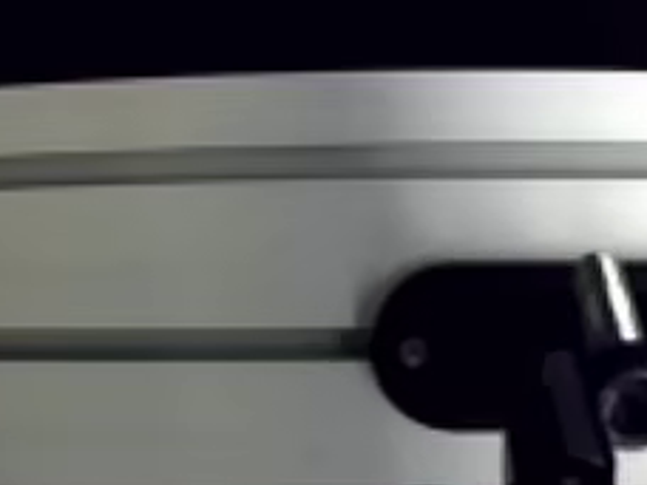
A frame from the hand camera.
Operator: How far is the black oval holder at column 446, row 338 away from the point at column 97, row 265 (inches)?
Robot: 3.9 in
Operator: I need the actual distance from the point at column 500, row 197 to the point at column 557, row 262, not the on-screen one. In inches, please.
Robot: 0.9 in
Operator: Find the distance between the black oval holder at column 446, row 338 and the camera. In inches, please.
Robot: 11.1 in
